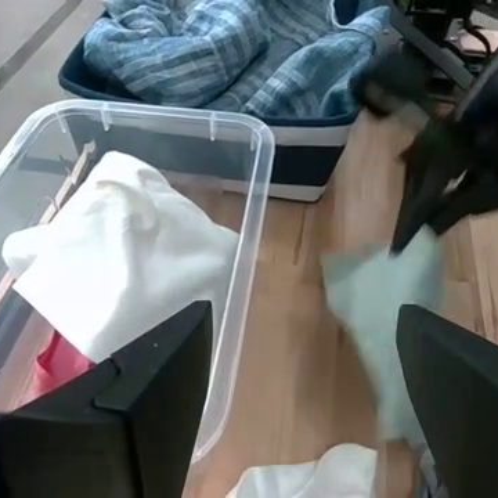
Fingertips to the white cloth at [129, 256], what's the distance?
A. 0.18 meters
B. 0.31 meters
A
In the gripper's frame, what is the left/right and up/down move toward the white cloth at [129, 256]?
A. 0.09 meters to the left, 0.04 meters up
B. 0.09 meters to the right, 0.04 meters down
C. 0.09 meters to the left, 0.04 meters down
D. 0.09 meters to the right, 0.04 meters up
C
